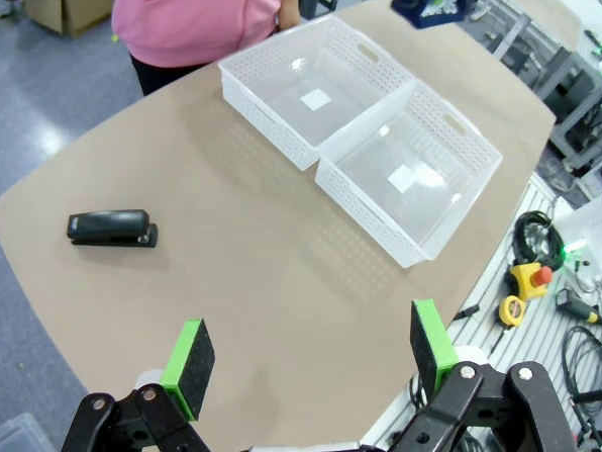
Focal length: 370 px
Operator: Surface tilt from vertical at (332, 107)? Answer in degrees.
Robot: 89
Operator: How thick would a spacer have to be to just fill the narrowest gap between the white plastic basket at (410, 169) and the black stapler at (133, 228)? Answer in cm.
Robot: 23.3
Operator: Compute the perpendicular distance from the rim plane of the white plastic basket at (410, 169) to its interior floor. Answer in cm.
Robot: 7.1
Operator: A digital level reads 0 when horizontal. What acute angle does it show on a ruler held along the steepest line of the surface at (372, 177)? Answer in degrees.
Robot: 0
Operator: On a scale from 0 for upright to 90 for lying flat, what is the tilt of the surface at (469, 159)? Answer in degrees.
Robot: 10
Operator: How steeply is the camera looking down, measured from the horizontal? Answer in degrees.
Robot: 62
